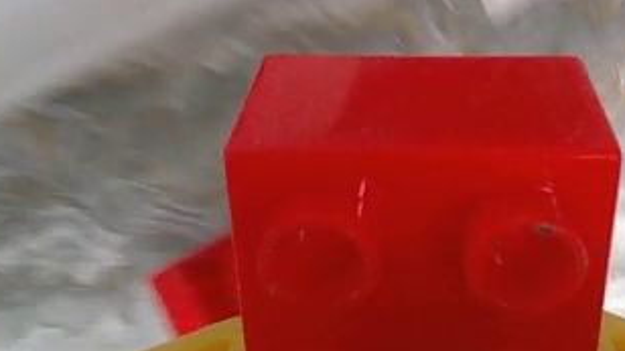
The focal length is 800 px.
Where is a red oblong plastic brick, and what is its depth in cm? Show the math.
Pixel: (423, 203)
Endpoints: (242, 303), (601, 303)
Size in the image = 601 - 242 = 359 px
Real size ≈ 3.0 cm
Depth = focal length * real size / size in the image = 800 * 3.0 / 359 = 6.7 cm
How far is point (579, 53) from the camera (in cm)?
19.5
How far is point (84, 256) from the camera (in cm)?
21.2
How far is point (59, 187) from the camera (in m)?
0.214
